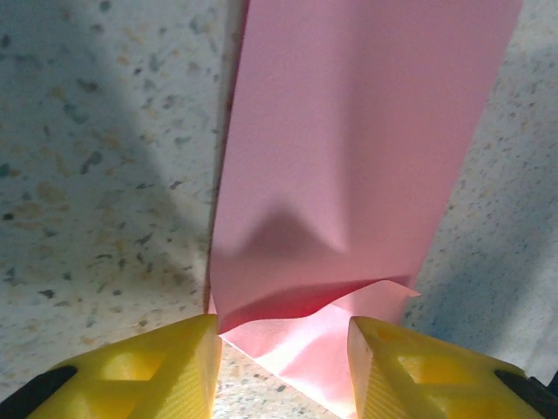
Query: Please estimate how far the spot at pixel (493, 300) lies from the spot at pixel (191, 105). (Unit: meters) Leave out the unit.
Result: 0.232
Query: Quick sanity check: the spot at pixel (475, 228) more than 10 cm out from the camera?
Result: yes
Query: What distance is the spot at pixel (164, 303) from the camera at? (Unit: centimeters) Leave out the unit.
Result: 8.6
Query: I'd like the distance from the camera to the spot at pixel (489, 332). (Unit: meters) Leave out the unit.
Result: 0.241
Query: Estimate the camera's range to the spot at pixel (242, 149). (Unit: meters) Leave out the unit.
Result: 0.082
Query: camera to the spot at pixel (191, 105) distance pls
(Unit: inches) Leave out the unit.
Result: 2.8
